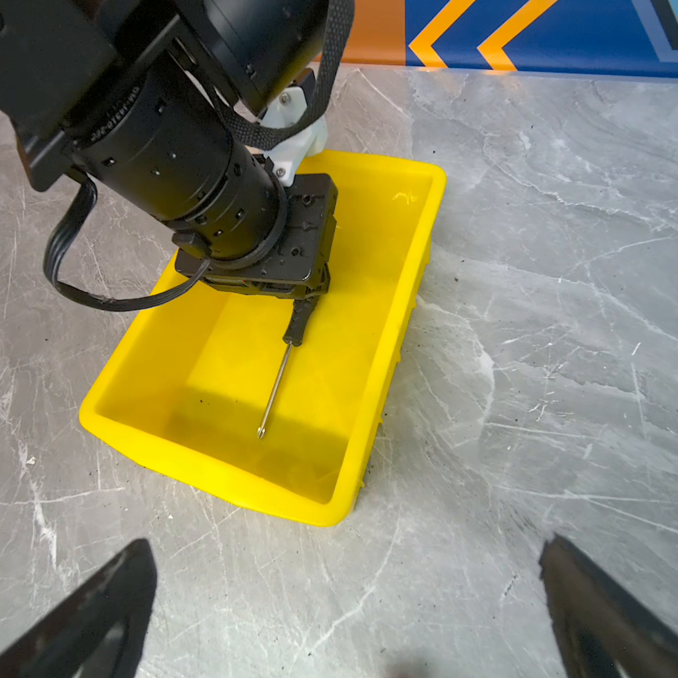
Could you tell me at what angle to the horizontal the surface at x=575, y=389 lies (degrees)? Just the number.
0
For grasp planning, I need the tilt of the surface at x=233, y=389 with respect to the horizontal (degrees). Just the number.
0
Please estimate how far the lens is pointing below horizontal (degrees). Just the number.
60
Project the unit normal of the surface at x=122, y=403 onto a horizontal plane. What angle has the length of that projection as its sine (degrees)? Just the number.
90
